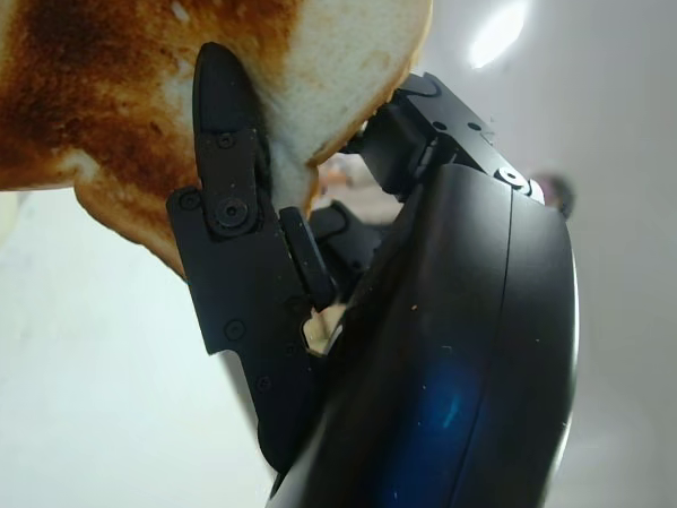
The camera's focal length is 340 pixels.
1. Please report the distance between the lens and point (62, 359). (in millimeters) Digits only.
307
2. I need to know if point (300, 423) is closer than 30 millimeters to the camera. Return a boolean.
False
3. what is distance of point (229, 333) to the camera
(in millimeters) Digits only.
72
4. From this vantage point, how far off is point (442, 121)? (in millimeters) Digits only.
92
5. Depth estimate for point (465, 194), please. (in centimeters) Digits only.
7.3
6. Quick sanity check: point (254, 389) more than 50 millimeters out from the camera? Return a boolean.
True
